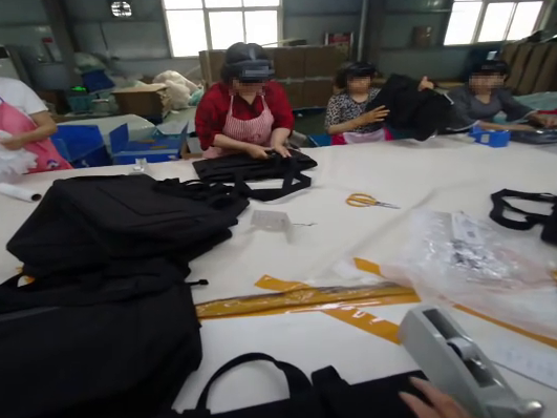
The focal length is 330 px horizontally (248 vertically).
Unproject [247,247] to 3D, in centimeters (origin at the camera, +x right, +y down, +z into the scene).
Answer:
(-9.3, 14.0, 95.6)

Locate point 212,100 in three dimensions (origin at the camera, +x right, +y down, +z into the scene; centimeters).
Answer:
(-29.8, -64.0, 135.2)

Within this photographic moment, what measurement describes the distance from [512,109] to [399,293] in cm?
232.0

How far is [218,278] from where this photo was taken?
831 millimetres

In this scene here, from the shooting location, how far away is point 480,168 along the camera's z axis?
5.067 ft

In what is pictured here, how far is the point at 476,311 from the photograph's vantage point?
0.758m

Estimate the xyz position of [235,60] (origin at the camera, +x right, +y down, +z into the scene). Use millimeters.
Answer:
(-160, -725, 1090)

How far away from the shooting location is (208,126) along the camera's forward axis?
1.390m

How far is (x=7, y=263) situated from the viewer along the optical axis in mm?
944

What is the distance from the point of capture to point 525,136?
1956mm

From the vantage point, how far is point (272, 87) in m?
1.394

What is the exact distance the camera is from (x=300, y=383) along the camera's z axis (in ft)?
1.899

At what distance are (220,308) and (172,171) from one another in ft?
3.065

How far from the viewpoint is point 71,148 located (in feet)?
8.441
